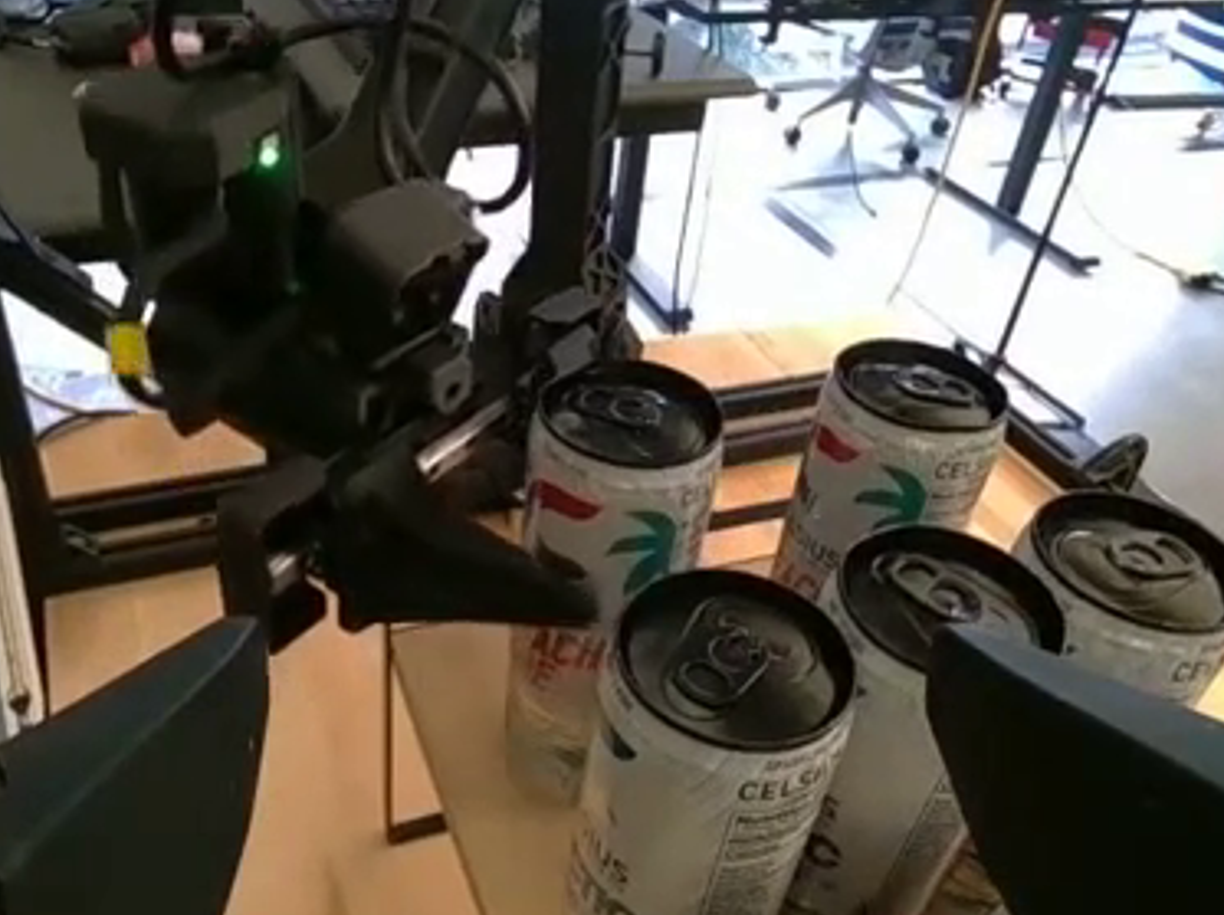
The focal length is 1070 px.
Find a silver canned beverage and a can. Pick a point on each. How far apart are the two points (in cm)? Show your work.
Silver canned beverage: at (1143, 575), depth ≈ 26.8 cm
Can: at (726, 687), depth ≈ 22.9 cm
Offset in the image plane ≈ 11.5 cm
Depth offset = 26.8 - 22.9 = 3.9 cm
Total distance = √(offset in the image plane² + depth offset²) = √(11.5² + 3.9²) = 12.1 cm
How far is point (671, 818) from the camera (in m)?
0.23
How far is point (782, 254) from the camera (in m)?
3.17
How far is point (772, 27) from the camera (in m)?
2.37
